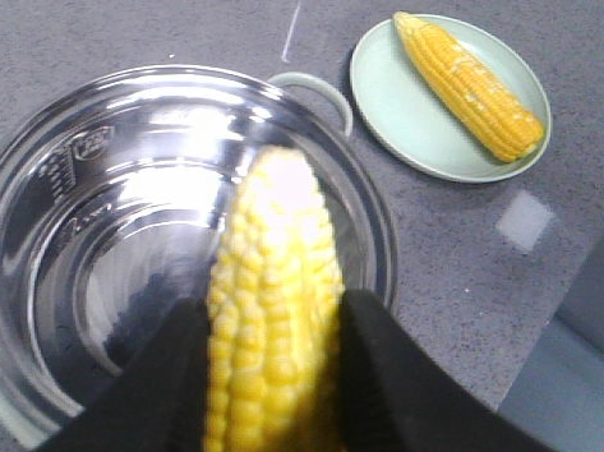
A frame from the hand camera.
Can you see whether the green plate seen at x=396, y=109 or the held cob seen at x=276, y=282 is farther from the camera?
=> The green plate.
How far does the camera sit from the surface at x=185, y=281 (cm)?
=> 43.6 cm.
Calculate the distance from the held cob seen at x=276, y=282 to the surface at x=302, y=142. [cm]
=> 28.1 cm.
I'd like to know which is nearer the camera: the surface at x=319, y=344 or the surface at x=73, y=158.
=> The surface at x=319, y=344.
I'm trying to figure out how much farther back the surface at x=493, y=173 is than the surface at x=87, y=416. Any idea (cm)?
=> 47.2 cm.
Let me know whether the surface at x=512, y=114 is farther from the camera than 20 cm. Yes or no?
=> Yes.
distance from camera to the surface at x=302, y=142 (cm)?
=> 39.2 cm.
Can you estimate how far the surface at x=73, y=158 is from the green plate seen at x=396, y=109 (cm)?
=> 30.7 cm.
